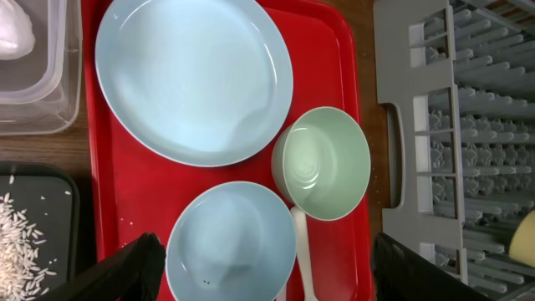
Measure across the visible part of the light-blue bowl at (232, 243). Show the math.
Actual span ≈ 11.4 cm
Edges: (169, 241), (295, 241)
Apparent span = 295 - 169 = 126 px
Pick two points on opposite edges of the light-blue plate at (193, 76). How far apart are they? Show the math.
Actual span ≈ 18.0 cm
Edges: (99, 83), (292, 83)
Apparent span = 292 - 99 = 193 px
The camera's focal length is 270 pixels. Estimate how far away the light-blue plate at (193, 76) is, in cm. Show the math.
Distance from the camera = focal length · actual span / apparent span = 270 · 18.0 / 193 = 25.2 cm
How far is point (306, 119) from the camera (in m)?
0.294
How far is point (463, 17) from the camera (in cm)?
42.4
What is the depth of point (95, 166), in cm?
21.4
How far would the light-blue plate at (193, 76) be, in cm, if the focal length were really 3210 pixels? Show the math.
Distance from the camera = focal length · actual span / apparent span = 3210 · 18.0 / 193 = 299.4 cm
